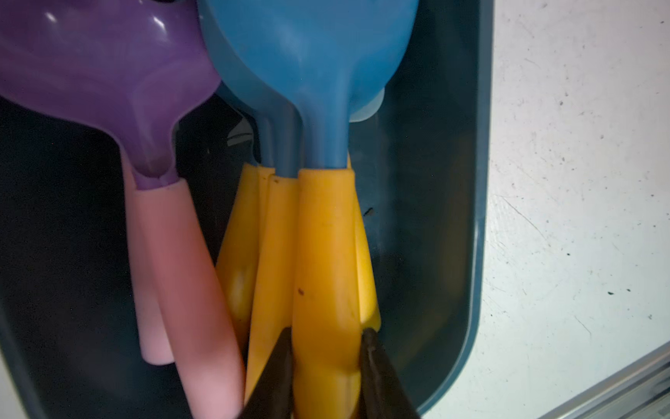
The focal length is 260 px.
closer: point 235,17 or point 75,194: point 235,17
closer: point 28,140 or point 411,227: point 28,140
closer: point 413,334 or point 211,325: point 211,325
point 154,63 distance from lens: 7.8 centimetres
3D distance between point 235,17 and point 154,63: 3.1 centimetres
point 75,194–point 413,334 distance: 16.0 centimetres
